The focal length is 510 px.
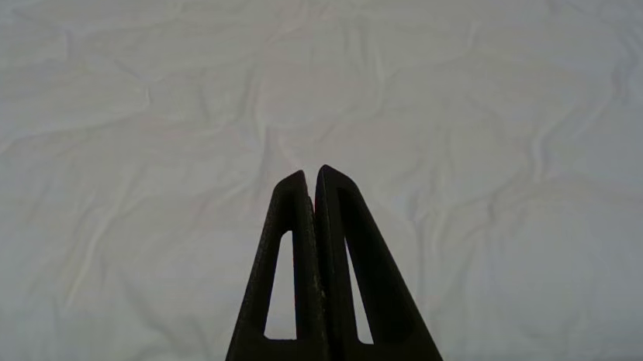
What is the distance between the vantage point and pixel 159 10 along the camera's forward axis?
85.1cm

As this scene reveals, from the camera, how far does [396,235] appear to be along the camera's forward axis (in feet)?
1.543

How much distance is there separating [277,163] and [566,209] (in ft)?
0.943

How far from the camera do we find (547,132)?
610 millimetres

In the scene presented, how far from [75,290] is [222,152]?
216 millimetres

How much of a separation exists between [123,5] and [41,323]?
2.133 ft

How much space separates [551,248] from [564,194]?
7.9cm

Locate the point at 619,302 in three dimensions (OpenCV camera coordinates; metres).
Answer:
(0.245, 0.102, 0.439)

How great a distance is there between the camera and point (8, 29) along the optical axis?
0.780 meters

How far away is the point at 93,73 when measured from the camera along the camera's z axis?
683 mm

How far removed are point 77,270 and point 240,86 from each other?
33.5 cm

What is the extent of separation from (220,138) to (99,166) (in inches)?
5.38

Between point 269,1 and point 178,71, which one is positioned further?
point 269,1

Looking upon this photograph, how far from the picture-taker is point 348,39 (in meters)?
0.779

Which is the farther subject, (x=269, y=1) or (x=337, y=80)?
(x=269, y=1)

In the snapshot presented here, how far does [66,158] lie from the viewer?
1.748ft

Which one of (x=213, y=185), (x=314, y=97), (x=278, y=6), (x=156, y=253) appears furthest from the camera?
(x=278, y=6)

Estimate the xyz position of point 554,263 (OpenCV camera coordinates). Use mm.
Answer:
(202, 73, 460)

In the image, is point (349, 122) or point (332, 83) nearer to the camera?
point (349, 122)

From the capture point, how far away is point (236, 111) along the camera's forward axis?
61.6 cm

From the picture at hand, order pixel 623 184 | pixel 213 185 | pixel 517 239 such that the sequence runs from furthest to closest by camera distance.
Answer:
pixel 623 184 → pixel 213 185 → pixel 517 239

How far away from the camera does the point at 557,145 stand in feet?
1.940

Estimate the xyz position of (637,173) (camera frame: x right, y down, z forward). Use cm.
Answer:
(32.4, -0.6, 55.5)
